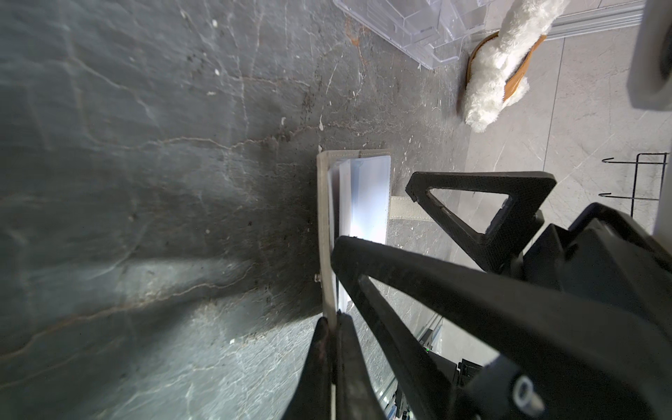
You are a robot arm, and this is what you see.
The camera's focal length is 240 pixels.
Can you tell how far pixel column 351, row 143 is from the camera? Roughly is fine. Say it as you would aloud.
sixteen centimetres

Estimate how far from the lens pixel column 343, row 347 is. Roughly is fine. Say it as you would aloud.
eight centimetres

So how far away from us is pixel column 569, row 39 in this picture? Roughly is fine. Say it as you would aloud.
sixty-one centimetres

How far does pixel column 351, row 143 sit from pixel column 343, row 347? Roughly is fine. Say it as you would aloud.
twelve centimetres

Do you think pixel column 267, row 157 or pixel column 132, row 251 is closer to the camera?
pixel column 132, row 251

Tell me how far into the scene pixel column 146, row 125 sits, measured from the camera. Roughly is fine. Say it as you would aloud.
seven centimetres

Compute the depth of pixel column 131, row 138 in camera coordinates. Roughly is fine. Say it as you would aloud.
seven centimetres

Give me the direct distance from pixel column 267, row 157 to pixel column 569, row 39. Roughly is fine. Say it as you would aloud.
ninety centimetres

